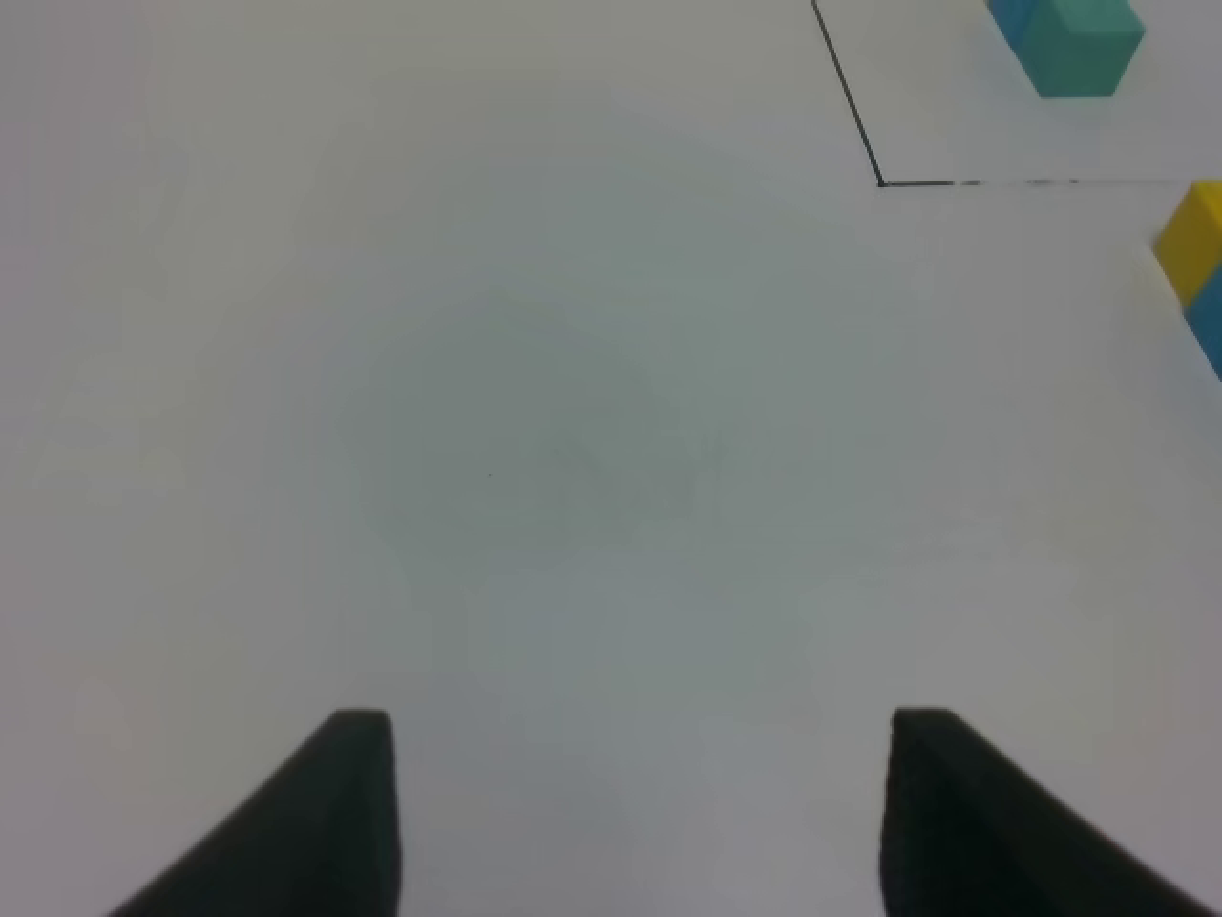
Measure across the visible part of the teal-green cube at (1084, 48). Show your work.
Real span ≈ 5.9 cm
Edges: (1016, 48), (1135, 48)
Span in the image = 1135 - 1016 = 119 px
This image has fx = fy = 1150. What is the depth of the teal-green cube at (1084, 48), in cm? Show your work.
Depth = focal length * real span / span in the image = 1150 * 5.9 / 119 = 57.0 cm
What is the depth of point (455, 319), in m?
0.474
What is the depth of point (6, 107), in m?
0.538
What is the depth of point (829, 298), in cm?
49.4
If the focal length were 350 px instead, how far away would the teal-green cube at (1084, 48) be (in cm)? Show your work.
Depth = focal length * real span / span in the image = 350 * 5.9 / 119 = 17.4 cm
